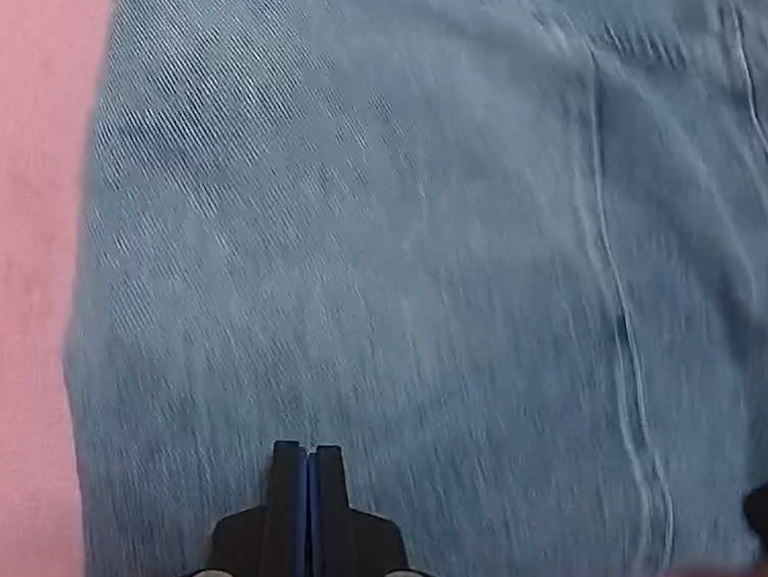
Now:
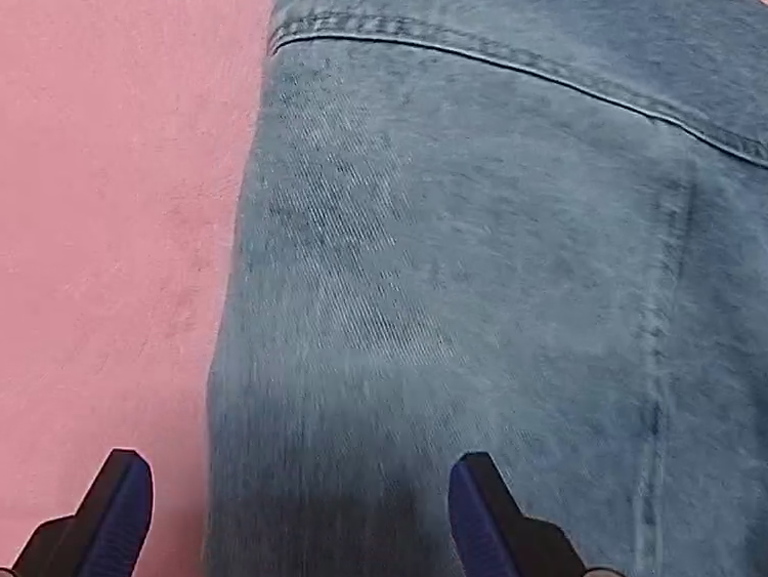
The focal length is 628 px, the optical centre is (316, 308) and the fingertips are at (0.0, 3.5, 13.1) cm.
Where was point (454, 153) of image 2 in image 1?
[329, 53]
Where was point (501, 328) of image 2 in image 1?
[415, 239]
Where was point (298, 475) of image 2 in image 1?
[191, 444]
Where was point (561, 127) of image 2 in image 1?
[444, 26]
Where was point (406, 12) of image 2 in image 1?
out of view
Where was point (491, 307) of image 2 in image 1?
[399, 217]
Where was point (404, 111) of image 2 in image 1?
[267, 13]
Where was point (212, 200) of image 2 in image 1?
[62, 163]
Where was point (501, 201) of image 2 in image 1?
[390, 100]
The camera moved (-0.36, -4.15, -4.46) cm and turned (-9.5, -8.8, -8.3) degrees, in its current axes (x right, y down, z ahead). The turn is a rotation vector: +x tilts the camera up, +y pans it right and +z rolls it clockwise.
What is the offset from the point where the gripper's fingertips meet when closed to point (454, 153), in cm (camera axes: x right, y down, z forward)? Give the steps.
Same point in image 1: (329, 53)
Lens distortion: small
With the camera's turn undone = (329, 53) rotated by (9.5, 8.8, 8.3) degrees = (481, -73)
Shift in y = -73 - 153 = -226 px
Pixels from centre = -73 - 308 = -381 px
Depth = (focal length * move down - pixels from centre * move ahead) / shift = (628 * (-4.15) - (-381) * (-4.46)) / (-226) = (-2606.2 - 1699.26) / (-226) = -4305.46 / (-226) = 19.1 cm
Right of the camera: about 4.4 cm
Down from the camera: about -4.9 cm
Offset = (right, down, depth) - fingertips = (4.4, -4.9, 19.1) - (0.0, 3.5, 13.1) = (4.4, -8.4, 6.0) cm
If I closed now, would that point be between the fingertips? no
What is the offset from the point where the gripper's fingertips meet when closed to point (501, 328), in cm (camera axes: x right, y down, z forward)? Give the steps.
Same point in image 1: (415, 239)
Lens distortion: small
With the camera's turn undone = (415, 239) rotated by (9.5, 8.8, 8.3) degrees = (540, 150)
Shift in y = 150 - 328 = -178 px
Pixels from centre = 150 - 308 = -158 px
Depth = (focal length * move down - pixels from centre * move ahead) / shift = (628 * (-4.15) - (-158) * (-4.46)) / (-178) = (-2606.2 - 704.68) / (-178) = -3310.88 / (-178) = 18.6 cm
Right of the camera: about 5.7 cm
Down from the camera: about 0.6 cm
Offset = (right, down, depth) - fingertips = (5.7, 0.6, 18.6) - (0.0, 3.5, 13.1) = (5.7, -2.9, 5.5) cm
If I closed now, would that point be between the fingertips? no
